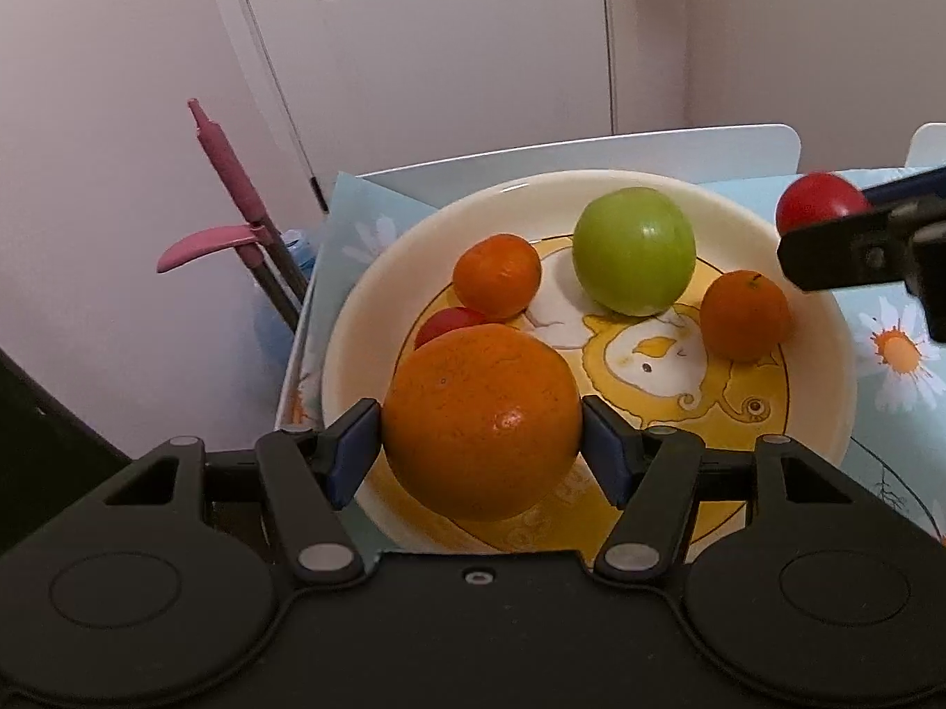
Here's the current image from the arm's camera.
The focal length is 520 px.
1. Ranking the green apple and the large orange at <480, 412> by distance from the camera, which comes out farther?
The green apple
2. Measure the straight-line distance from the green apple at <634, 240> to the small orange at <495, 277>. [centimetres]
5.8 centimetres
3. How far away does the small orange at <495, 277> sit from the point where this was shot, in centimetres?
21.1 centimetres
4. need width of the large orange at <480, 412>
[centimetres]
5.4 centimetres
5. What would you say the width of the small orange at <495, 277> is, in centimetres?
3.4 centimetres
